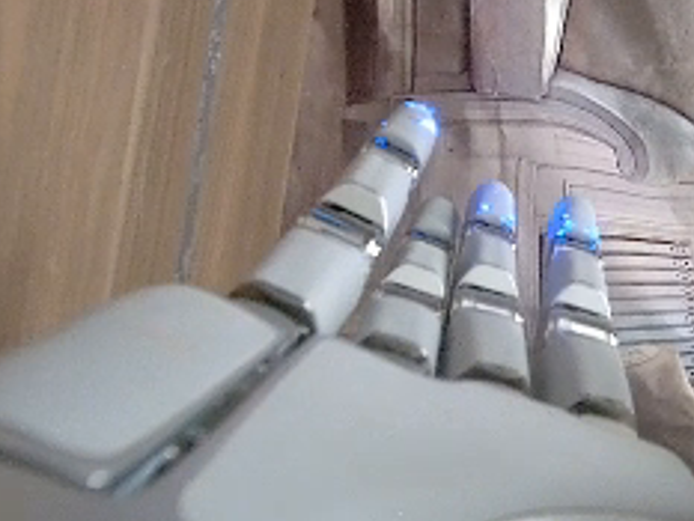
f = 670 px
Compute the depth of the surface at (665,117) in camera coordinates.
That's 60.3 cm.
Is it the surface at (204,96) or the surface at (49,186) that's closer to the camera?
The surface at (49,186) is nearer.
Compare the surface at (433,99) with the surface at (168,135): which one is closer to the camera?
The surface at (168,135) is closest.
Does the surface at (489,141) sit beyond the 30 cm mark from the camera?
Yes.
Give me the depth of the surface at (600,58).
The depth is 61.2 cm.
Distance from the surface at (49,186) to the surface at (600,58)?
~51.2 cm
